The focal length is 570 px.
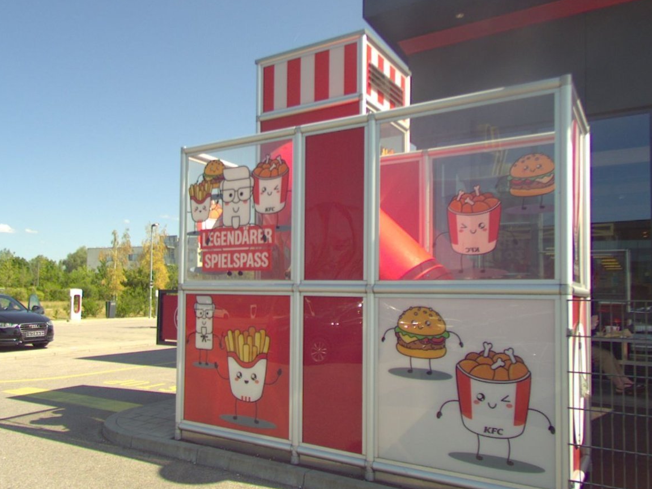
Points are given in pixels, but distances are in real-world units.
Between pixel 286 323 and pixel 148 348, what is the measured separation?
10898 mm

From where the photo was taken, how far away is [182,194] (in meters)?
4.86

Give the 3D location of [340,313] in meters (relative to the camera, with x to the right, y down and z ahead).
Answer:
(0.10, 0.49, 4.17)

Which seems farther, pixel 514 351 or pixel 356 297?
pixel 356 297

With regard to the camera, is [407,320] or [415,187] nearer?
[407,320]

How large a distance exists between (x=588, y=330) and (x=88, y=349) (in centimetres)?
1240

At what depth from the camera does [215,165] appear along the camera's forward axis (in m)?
4.78

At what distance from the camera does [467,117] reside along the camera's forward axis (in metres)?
4.05

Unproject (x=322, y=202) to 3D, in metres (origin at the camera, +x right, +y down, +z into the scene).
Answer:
(-0.04, -0.30, 4.31)

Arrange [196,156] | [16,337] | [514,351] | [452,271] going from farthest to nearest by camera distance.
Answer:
[16,337]
[196,156]
[452,271]
[514,351]

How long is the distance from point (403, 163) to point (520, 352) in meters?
1.44

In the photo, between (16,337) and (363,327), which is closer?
(363,327)

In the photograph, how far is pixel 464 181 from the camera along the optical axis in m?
4.36

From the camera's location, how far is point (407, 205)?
4099 millimetres

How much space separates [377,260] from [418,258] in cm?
31

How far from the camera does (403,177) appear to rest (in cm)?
412

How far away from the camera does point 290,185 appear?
14.7 ft

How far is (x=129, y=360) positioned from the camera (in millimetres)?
11366

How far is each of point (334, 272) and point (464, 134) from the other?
135 cm

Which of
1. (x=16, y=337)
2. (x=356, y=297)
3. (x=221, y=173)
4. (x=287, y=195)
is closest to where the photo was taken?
(x=356, y=297)

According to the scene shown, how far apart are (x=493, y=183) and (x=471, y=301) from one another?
122 centimetres

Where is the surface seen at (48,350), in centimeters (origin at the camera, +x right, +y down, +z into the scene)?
(-665, 247, 1270)

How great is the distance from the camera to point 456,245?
4932mm
